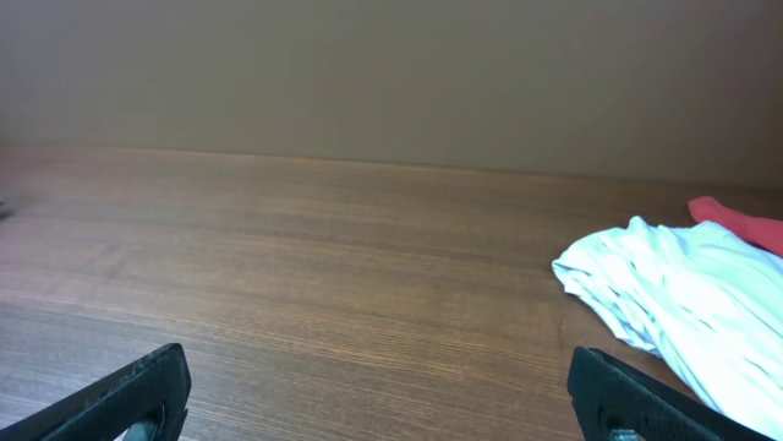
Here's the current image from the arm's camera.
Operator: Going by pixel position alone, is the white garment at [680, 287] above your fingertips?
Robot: yes
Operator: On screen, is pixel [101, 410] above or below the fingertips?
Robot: below
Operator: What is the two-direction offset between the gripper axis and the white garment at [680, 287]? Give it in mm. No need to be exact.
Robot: 266 to the right; 134 down
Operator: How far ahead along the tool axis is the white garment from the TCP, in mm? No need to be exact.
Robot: 231
